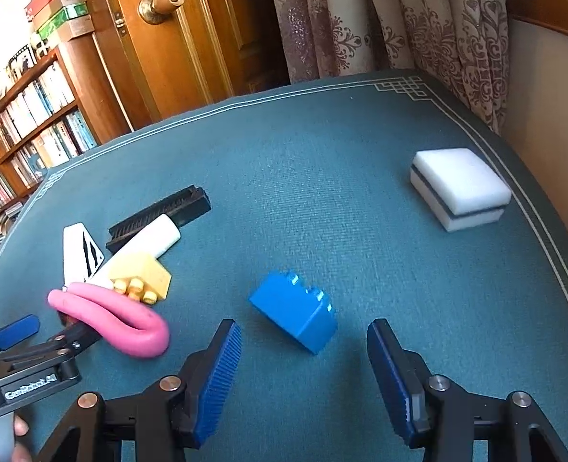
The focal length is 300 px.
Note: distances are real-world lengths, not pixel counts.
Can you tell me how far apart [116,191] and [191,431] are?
328mm

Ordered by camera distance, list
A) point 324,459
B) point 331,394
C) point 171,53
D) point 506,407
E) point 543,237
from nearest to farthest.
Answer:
point 506,407 < point 324,459 < point 331,394 < point 543,237 < point 171,53

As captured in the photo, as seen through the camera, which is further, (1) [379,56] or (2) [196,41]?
(2) [196,41]

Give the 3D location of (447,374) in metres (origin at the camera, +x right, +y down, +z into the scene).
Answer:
(0.075, 0.065, 0.109)

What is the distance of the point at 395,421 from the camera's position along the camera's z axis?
6.7cm

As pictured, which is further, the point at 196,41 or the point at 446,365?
the point at 196,41

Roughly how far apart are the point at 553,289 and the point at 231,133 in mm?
340

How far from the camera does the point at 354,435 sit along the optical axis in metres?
0.10

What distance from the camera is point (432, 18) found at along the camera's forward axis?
0.23 m

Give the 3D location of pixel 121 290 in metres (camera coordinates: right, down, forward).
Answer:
(-0.107, 0.037, 0.168)

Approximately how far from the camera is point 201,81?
1.880 feet

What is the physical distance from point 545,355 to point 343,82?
0.40 metres

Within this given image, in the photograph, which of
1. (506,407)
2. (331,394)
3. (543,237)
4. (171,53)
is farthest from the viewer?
(171,53)

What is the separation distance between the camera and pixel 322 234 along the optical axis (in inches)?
7.37

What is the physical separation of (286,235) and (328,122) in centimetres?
16.2

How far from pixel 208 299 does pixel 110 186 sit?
0.26m

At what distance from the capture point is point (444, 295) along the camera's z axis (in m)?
0.14

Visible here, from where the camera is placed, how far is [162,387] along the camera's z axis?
7.0 cm

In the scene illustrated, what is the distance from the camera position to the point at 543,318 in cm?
10.8

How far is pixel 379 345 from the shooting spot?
93mm

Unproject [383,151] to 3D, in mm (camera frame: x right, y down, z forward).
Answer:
(84, -69, 237)

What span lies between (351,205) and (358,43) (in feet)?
1.15
